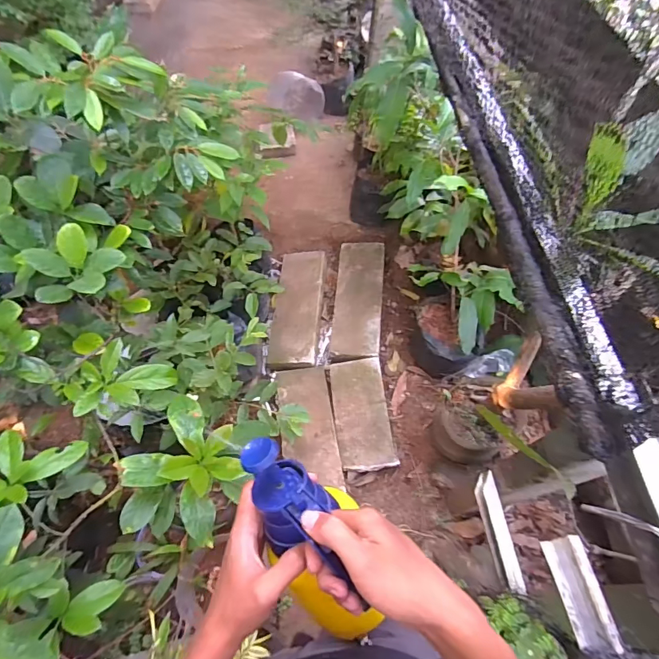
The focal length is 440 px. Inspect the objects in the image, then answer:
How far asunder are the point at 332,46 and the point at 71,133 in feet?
5.353

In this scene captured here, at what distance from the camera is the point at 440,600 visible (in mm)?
306

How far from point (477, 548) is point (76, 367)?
3.930ft

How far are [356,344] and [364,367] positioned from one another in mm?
162

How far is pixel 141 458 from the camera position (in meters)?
0.756

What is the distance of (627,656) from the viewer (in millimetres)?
440

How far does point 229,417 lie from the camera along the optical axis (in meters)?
1.333

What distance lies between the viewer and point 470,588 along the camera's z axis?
122.5 cm

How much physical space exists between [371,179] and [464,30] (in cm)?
135.9

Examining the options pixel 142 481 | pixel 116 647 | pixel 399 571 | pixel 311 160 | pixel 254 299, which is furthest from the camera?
pixel 311 160

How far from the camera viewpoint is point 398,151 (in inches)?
71.77

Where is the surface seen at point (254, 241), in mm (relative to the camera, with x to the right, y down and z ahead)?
(-306, -360, 1788)

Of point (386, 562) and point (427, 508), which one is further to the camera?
point (427, 508)

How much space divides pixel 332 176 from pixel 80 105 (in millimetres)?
1424

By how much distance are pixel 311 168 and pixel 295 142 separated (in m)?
0.223

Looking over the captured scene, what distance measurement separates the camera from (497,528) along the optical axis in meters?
1.016

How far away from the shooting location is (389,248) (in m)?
1.964

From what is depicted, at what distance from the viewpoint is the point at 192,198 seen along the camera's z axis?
157.7 cm

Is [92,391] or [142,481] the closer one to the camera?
[142,481]

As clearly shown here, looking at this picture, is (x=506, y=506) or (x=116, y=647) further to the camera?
(x=506, y=506)

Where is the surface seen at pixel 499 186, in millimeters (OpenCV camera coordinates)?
(282, -236, 726)

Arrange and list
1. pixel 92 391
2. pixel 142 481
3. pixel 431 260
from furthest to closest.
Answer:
pixel 431 260, pixel 92 391, pixel 142 481

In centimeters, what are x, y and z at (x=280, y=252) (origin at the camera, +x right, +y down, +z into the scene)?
(-23.0, -36.1, 204.6)
